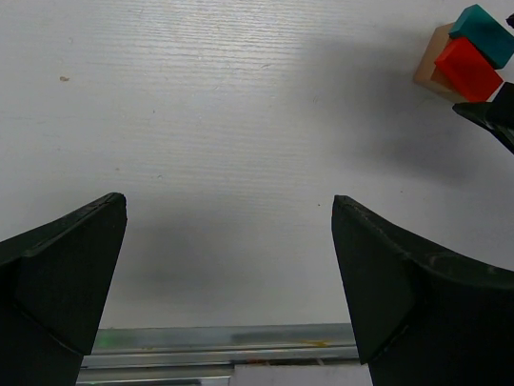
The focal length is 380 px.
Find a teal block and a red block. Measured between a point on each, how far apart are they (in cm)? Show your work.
Teal block: pixel (474, 24), depth: about 28.2 cm
Red block: pixel (462, 62), depth: about 28.6 cm
Difference in the image plane: about 2.9 cm
Depth difference = 28.6 - 28.2 = 0.4 cm
Total distance = sqrt(difference in the image plane^2 + depth difference^2) = sqrt(2.9^2 + 0.4^2) = 2.9 cm
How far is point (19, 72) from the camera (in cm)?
28.1
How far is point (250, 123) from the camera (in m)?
0.308
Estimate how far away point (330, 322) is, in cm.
34.2
